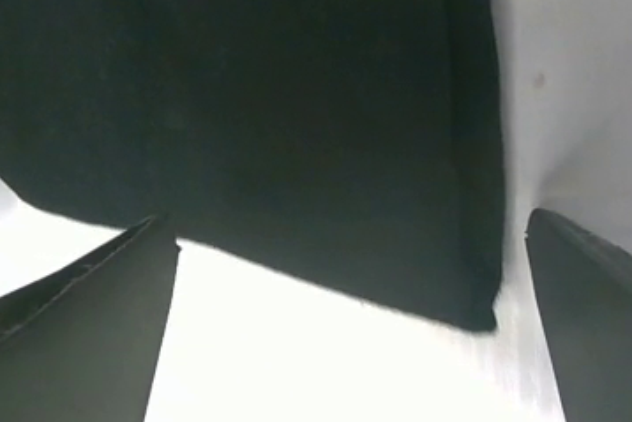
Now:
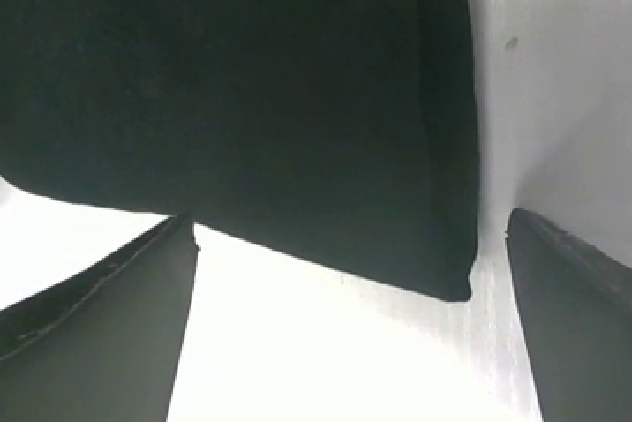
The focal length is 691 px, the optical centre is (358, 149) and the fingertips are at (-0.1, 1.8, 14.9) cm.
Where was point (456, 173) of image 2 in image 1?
[483, 201]
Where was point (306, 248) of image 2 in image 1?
[324, 270]
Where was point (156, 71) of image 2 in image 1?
[180, 102]
